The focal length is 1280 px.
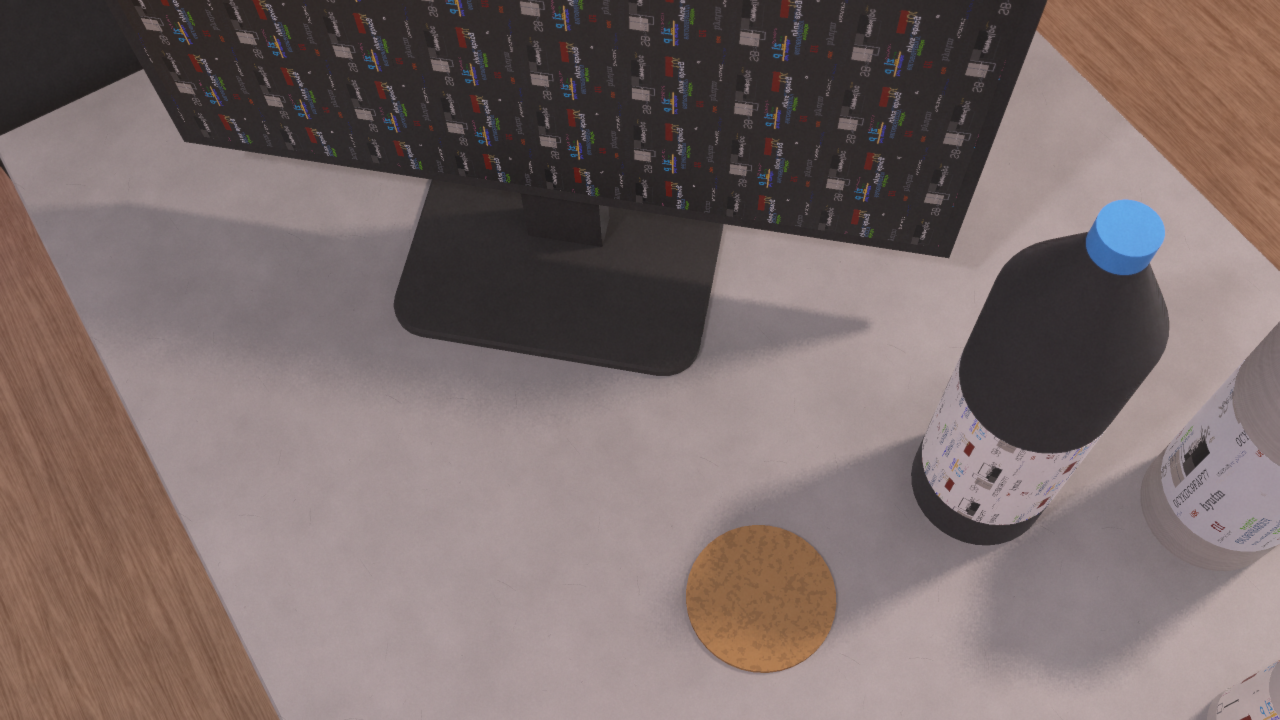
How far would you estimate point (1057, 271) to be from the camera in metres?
0.602

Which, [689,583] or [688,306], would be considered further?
[688,306]

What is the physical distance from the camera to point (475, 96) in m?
0.773

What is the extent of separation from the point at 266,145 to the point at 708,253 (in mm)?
314

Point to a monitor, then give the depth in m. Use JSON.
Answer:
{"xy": [601, 132], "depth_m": 0.781}

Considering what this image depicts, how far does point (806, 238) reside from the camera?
0.934m

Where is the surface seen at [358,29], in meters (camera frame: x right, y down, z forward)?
(-0.162, -0.191, 0.738)

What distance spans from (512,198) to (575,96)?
0.653 feet

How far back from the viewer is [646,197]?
83.5 cm

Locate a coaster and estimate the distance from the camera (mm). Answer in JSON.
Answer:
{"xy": [760, 598], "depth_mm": 810}

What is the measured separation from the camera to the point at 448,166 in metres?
0.848

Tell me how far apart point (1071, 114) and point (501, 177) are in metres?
0.447

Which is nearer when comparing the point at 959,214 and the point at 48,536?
the point at 959,214

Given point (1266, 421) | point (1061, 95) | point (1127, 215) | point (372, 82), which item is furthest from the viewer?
point (1061, 95)

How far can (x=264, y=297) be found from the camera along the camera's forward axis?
36.20 inches

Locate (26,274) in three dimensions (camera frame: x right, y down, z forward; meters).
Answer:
(-0.971, -0.135, 2.024)

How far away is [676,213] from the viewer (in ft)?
2.777

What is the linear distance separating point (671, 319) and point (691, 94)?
0.204m

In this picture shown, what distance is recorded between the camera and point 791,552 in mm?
823
